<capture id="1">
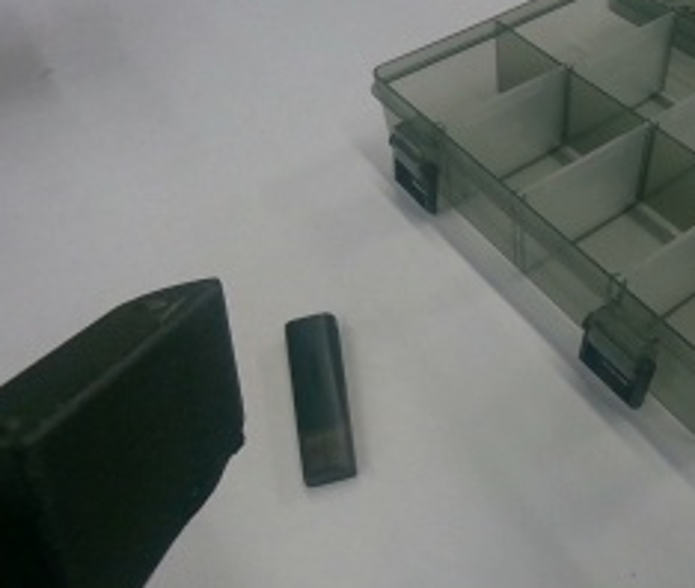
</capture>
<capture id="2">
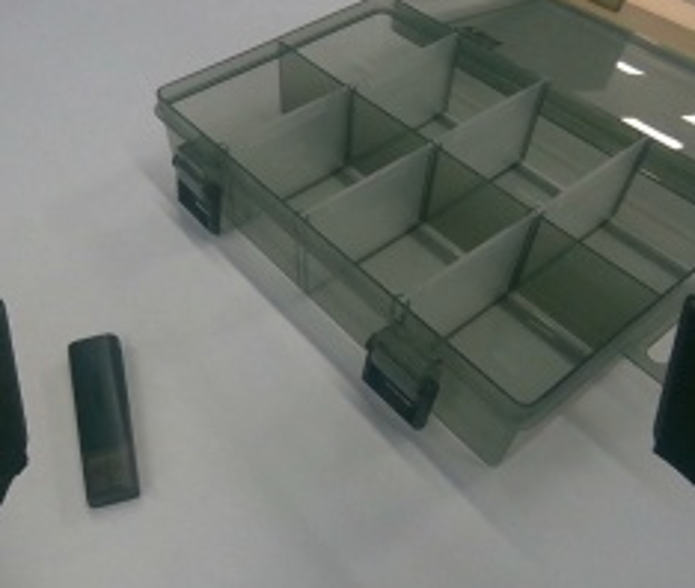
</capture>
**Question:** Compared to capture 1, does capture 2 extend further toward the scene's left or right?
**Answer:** right

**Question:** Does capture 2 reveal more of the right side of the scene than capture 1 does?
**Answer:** yes

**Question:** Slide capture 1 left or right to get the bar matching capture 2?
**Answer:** left

